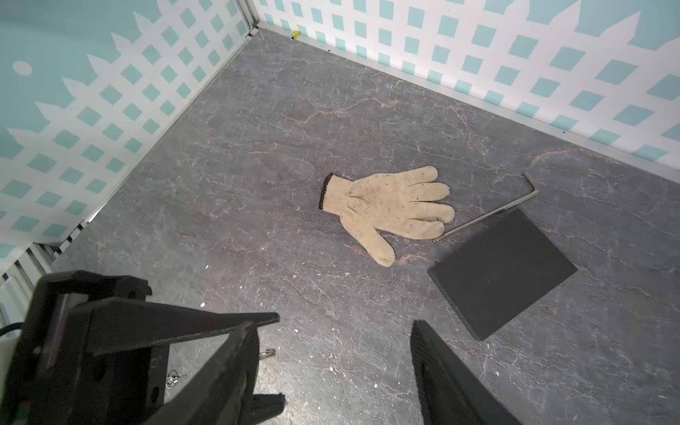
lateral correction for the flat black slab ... right
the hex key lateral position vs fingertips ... right: 10 in
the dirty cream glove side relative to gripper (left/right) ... right
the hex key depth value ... 15 in
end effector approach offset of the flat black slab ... 7 in
